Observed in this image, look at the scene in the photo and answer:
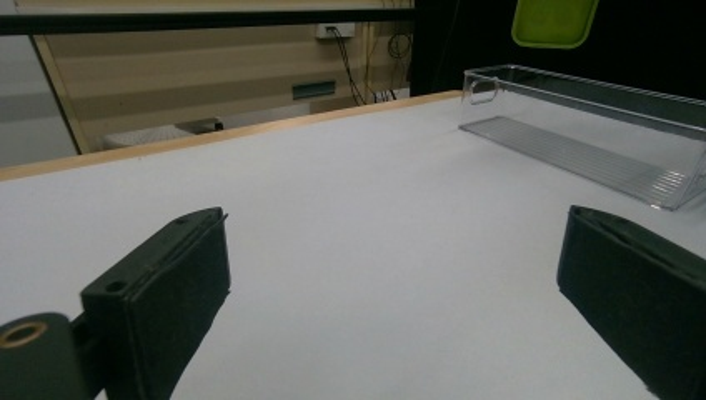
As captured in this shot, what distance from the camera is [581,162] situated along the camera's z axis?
15.29 inches

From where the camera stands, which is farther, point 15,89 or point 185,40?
point 185,40

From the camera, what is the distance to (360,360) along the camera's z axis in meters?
0.181

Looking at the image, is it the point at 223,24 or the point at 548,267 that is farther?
the point at 223,24

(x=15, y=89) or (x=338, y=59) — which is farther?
(x=338, y=59)

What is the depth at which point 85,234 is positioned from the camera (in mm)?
269

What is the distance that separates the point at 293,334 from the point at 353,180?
0.184 metres

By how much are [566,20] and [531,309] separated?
0.326 metres

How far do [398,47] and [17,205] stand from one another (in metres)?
1.671

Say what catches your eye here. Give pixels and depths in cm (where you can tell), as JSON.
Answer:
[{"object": "green lid", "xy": [553, 20], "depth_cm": 38.3}, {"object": "clear tray", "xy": [581, 132]}]

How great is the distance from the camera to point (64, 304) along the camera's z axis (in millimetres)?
210

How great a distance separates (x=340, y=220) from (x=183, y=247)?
21.8 cm

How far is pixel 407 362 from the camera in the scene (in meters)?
0.180

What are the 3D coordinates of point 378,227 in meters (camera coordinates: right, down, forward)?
(0.020, 0.021, 0.283)

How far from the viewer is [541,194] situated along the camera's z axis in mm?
331

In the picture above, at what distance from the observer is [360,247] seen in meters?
0.260

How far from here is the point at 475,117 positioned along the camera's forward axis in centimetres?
45.2

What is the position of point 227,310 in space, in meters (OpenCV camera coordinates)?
(-0.073, 0.064, 0.208)
